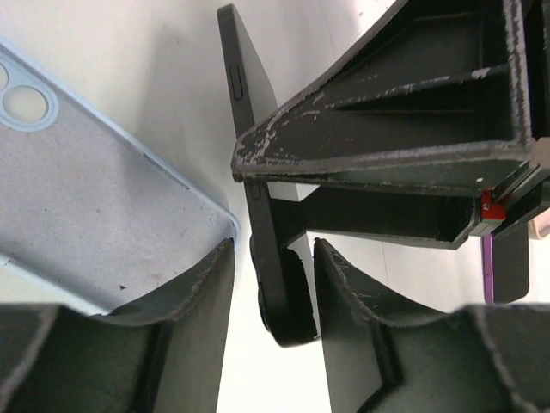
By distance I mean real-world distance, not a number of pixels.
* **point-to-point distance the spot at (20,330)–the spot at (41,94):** 15.5 cm
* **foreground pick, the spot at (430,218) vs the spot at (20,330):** the spot at (20,330)
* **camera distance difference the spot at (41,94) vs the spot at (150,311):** 7.6 cm
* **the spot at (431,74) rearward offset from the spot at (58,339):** 6.0 cm
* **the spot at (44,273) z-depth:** 14.8 cm
